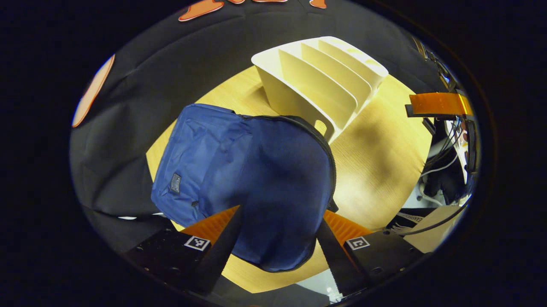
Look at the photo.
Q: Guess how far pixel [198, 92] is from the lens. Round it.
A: 0.42 m
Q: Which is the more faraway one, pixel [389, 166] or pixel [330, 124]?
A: Pixel [389, 166]
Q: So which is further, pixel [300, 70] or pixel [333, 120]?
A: Pixel [333, 120]
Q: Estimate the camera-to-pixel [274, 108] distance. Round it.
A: 0.37 m
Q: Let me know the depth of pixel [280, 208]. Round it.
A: 0.13 m
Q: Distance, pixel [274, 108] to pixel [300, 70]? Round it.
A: 0.14 m
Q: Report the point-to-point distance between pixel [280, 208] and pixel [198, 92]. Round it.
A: 0.54 m
